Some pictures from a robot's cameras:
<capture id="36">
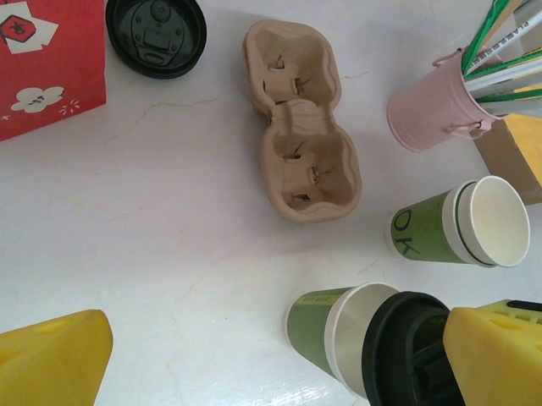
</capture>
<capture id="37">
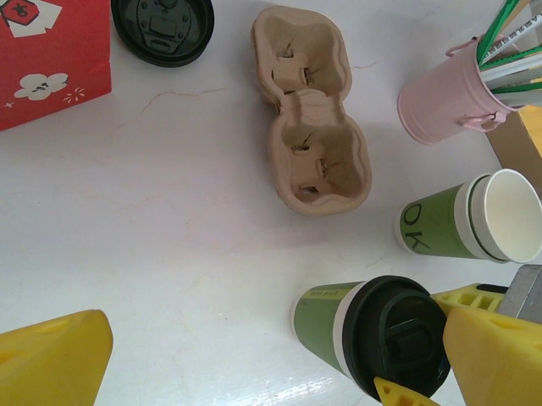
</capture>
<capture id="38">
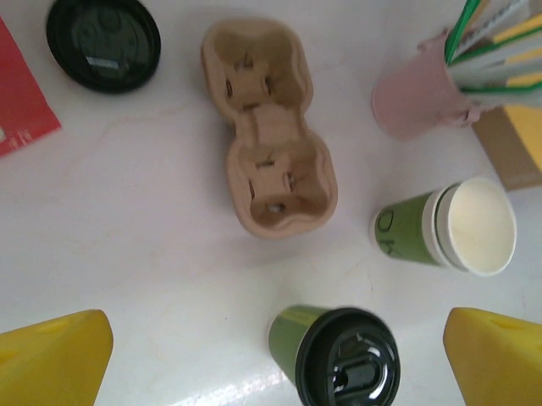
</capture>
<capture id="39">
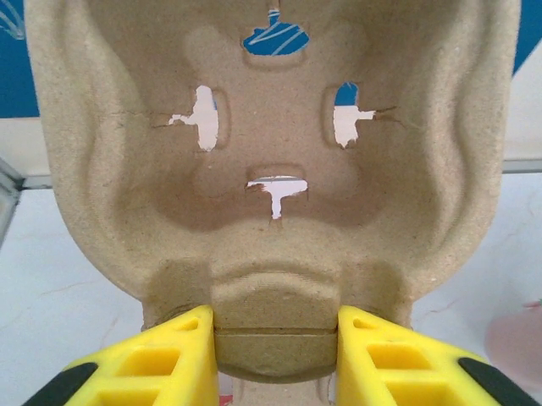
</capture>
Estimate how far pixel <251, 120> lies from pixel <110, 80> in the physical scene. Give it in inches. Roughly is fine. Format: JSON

{"estimate_in": 2}

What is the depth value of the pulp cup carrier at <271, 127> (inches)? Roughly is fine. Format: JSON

{"estimate_in": 5}

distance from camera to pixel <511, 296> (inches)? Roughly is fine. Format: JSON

{"estimate_in": 19}

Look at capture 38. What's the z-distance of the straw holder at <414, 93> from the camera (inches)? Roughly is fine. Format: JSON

{"estimate_in": 14}

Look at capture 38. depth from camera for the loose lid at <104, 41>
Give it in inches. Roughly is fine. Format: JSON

{"estimate_in": 12}

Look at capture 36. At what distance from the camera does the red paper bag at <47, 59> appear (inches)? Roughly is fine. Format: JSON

{"estimate_in": 8}

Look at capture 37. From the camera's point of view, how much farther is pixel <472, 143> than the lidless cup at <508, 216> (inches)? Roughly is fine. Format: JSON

{"estimate_in": 7}

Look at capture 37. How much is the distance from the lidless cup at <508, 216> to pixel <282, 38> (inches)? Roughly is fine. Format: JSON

{"estimate_in": 11}

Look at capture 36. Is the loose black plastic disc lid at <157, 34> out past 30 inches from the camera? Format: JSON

{"estimate": false}

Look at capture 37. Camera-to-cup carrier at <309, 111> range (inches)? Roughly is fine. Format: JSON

{"estimate_in": 13}

